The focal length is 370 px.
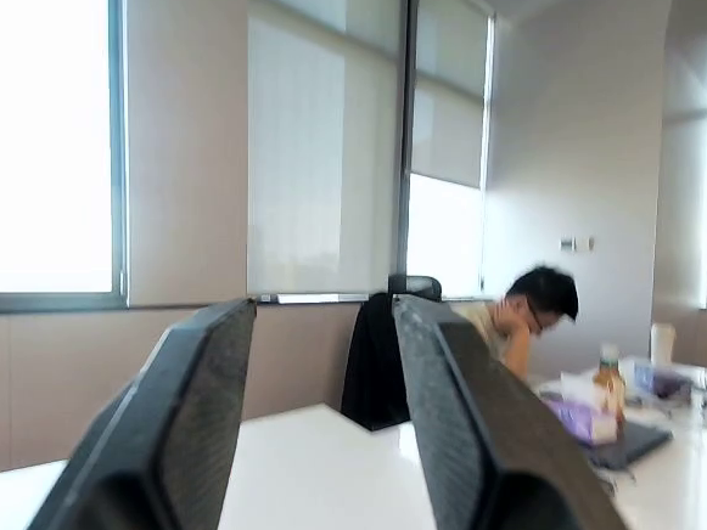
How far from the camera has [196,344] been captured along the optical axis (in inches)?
2.63

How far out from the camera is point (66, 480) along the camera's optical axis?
4.7 centimetres

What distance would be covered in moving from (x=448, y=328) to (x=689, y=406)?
1.41m

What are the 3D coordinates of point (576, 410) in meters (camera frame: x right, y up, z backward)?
(0.510, -0.334, -0.851)

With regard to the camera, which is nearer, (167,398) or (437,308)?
(167,398)

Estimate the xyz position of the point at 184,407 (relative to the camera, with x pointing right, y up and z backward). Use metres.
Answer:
(-0.028, -0.023, -0.058)

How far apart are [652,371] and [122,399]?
4.929 feet

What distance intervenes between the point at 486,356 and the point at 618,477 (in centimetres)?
87.9

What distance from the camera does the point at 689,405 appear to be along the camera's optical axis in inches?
41.83

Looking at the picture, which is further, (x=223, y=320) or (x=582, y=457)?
(x=223, y=320)

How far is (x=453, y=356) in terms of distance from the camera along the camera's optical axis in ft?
0.22

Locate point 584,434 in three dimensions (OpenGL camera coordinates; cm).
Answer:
(51.2, -37.7, -82.0)

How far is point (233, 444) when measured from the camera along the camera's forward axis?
0.08 meters

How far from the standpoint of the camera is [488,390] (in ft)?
0.20

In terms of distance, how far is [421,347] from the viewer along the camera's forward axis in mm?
77

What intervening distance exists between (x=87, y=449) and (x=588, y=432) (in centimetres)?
100.4

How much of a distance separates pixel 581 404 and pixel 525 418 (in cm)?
98.6

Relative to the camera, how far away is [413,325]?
0.272ft

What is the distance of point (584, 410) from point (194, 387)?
100.0cm

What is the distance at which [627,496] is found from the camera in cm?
63.4

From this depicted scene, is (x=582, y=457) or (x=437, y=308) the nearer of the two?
(x=582, y=457)
